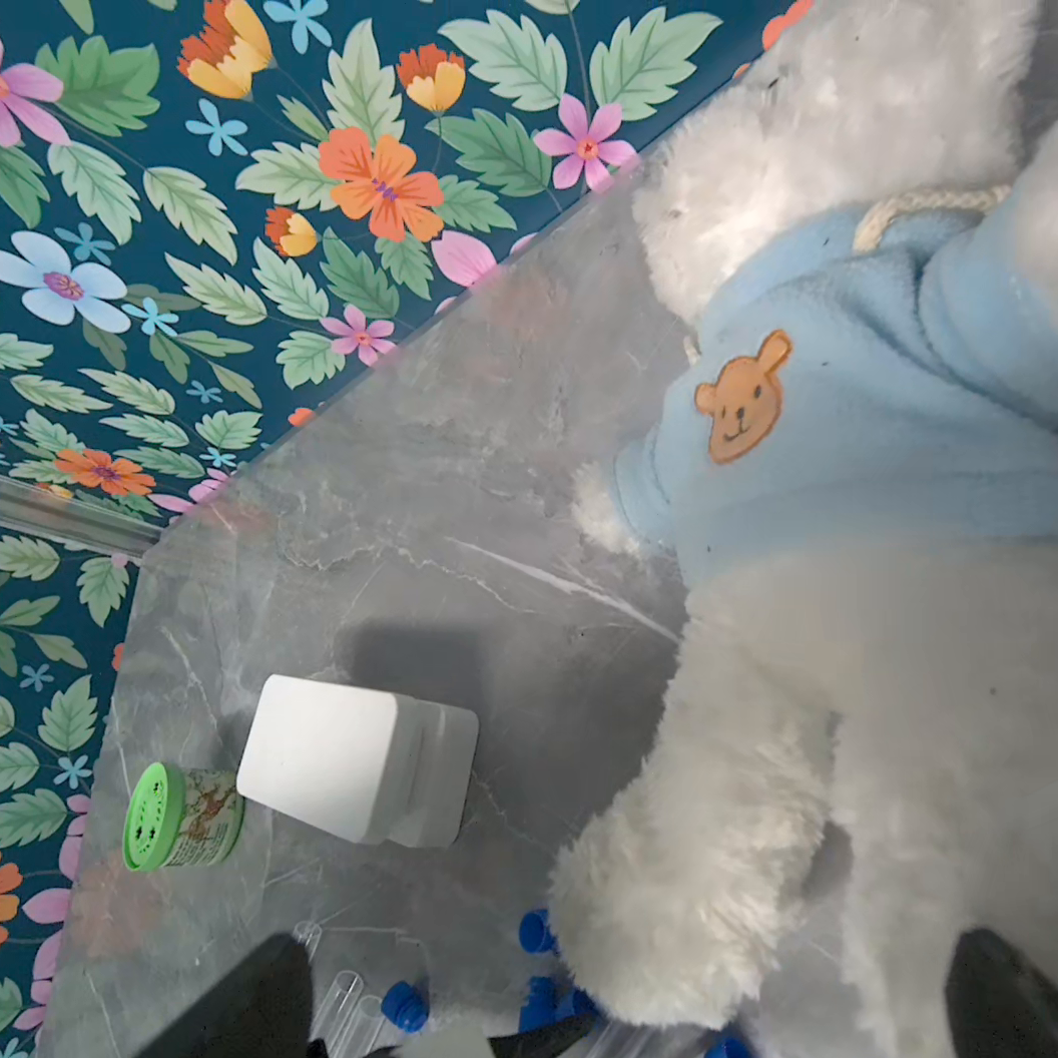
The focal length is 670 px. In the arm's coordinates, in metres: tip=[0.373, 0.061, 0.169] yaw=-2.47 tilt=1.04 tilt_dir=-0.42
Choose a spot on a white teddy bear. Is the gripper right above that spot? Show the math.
White teddy bear: pixel (857, 478)
Where the gripper would land: (934, 935)
Offset right in the image ≈ 0.027 m, ignoring height (the point only appears left of the landing spot because of the viewpoint)
Offset up in the image ≈ 0.092 m
Image right, in the arm's axes = (cos(yaw), sin(yaw)) = (cos(-2.47), sin(-2.47)) = (-0.783, -0.622)
Image up, in the arm's axes = (-sin(yaw), cos(yaw)) = (0.622, -0.783)
Move = offset right × image right + offset up × image up = 0.027 × (-0.783, -0.622) + 0.092 × (0.622, -0.783) = (0.036, -0.089) m
Target = tip + move = (0.373, 0.061) + (0.036, -0.089) = (0.409, -0.028) m
Distance to move = √(0.036² + (-0.089)²) = 0.096 m
Lined up (within 0.02 m)? 0.096 ≥ 0.02, so no
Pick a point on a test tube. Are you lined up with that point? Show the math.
Test tube: pixel (616, 1045)
Where the gripper would land: (934, 935)
Offset right in the image ≈ -0.124 m
Offset up in the image ≈ -0.040 m
Image right, in the arm's axes = (cos(yaw), sin(yaw)) = (cos(-2.47), sin(-2.47)) = (-0.783, -0.622)
Image up, in the arm's axes = (-sin(yaw), cos(yaw)) = (0.622, -0.783)
Move = offset right × image right + offset up × image up = -0.124 × (-0.783, -0.622) + (-0.040) × (0.622, -0.783) = (0.072, 0.108) m
Target = tip + move = (0.373, 0.061) + (0.072, 0.108) = (0.445, 0.169) m
Distance to move = √(0.072² + 0.108²) = 0.130 m
Lined up (within 0.02 m)? 0.130 ≥ 0.02, so no
